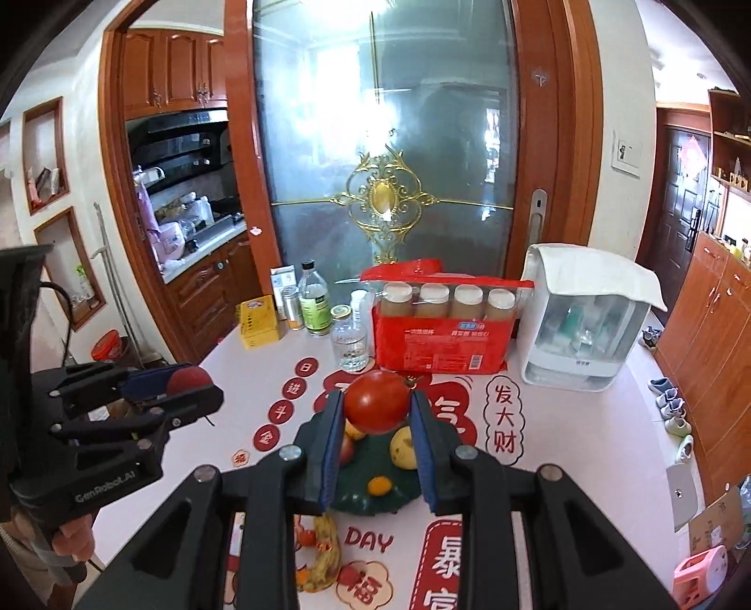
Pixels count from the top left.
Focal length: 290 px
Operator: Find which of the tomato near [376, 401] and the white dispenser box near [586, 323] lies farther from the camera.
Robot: the white dispenser box
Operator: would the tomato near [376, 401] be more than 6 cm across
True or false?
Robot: false
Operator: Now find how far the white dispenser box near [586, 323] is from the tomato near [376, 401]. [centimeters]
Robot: approx. 53.3 cm
